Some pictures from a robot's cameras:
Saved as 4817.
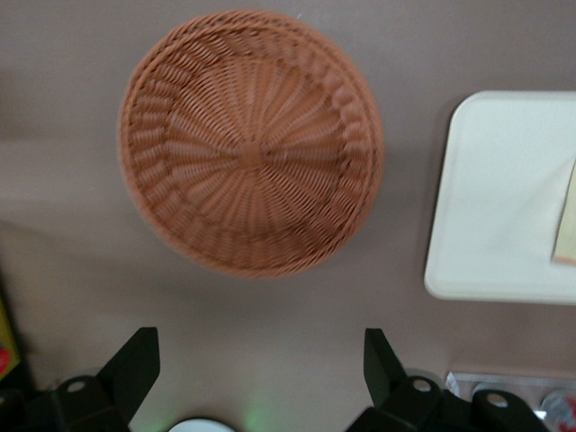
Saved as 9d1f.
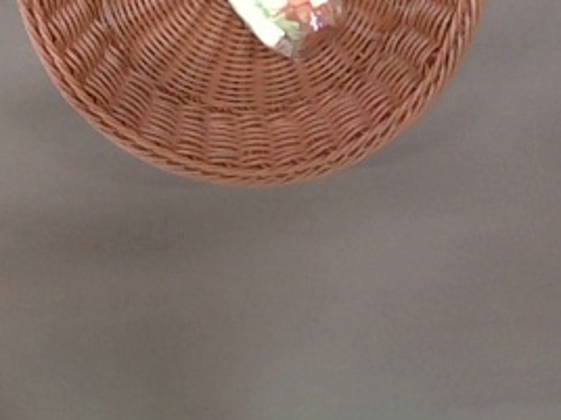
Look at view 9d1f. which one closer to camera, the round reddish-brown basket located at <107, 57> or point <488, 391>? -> the round reddish-brown basket located at <107, 57>
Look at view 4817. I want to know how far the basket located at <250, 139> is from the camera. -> about 414 mm
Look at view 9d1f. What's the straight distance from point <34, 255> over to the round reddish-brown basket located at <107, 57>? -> about 179 mm
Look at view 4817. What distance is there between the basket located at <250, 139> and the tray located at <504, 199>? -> about 321 mm
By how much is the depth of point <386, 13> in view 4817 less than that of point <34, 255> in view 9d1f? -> 260 mm
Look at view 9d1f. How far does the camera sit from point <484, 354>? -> about 668 mm
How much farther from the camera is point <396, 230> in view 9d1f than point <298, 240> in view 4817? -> 182 mm
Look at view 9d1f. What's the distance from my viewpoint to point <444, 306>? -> about 650 mm
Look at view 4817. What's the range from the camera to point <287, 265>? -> about 428 mm
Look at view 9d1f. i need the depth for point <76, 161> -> about 596 mm
